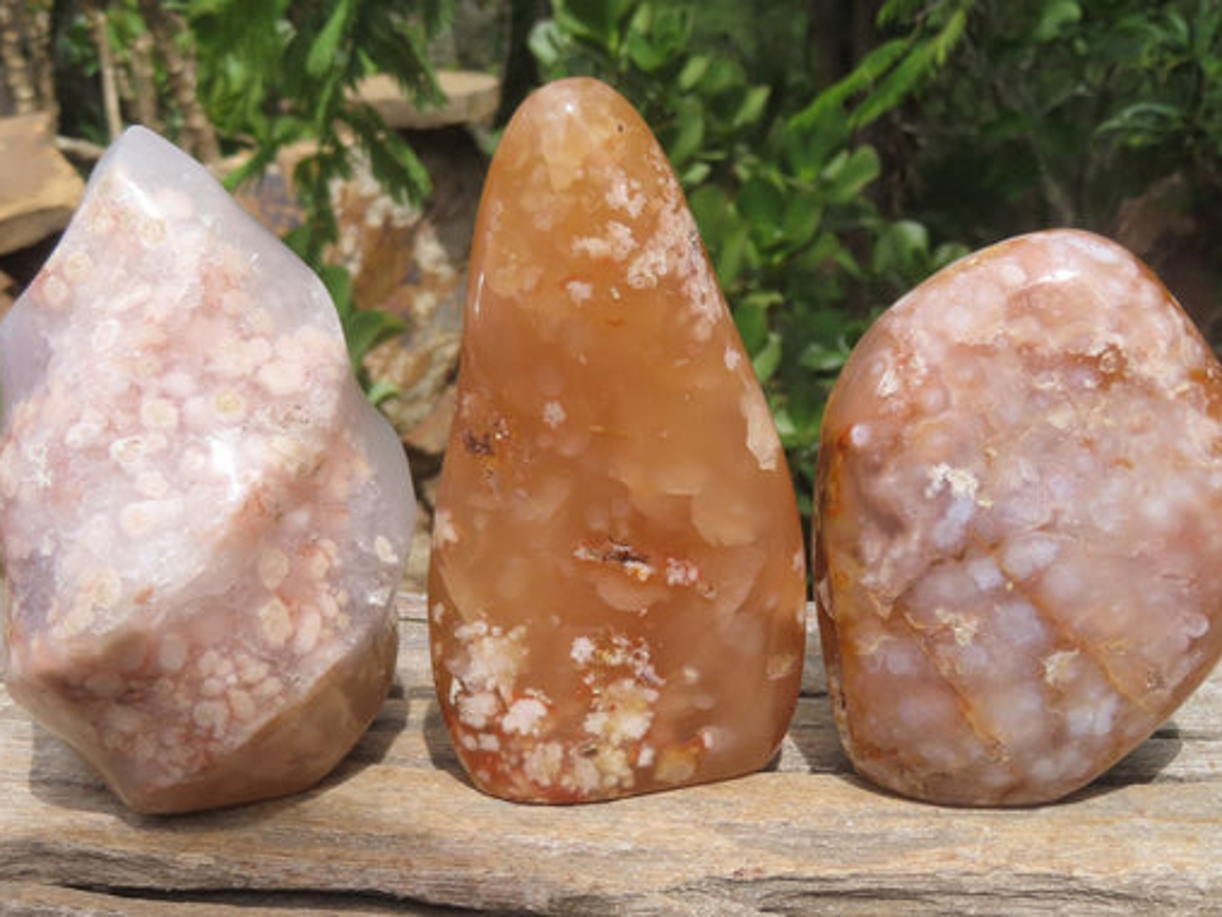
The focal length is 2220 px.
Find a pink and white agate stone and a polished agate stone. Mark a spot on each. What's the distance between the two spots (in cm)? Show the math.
Pink and white agate stone: pixel (193, 499), depth ≈ 40.0 cm
Polished agate stone: pixel (609, 484), depth ≈ 41.2 cm
Offset in the image plane ≈ 7.5 cm
Depth offset = 41.2 − 40.0 = 1.2 cm
Total distance = √(offset in the image plane² + depth offset²) = √(7.5² + 1.2²) = 7.6 cm
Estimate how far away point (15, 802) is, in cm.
43.1
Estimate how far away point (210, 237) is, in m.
0.419
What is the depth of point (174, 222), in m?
0.418
